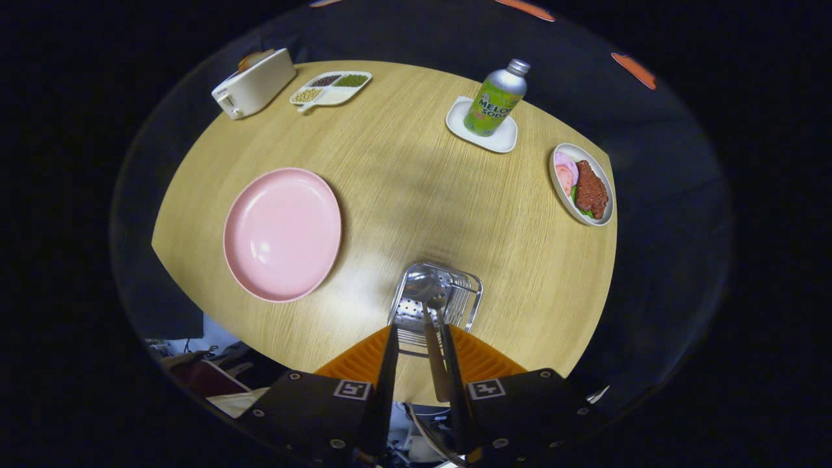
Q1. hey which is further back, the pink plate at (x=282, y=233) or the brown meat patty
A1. the brown meat patty

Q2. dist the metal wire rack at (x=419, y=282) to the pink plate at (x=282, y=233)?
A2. 0.209 m

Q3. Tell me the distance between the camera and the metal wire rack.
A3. 0.259 m

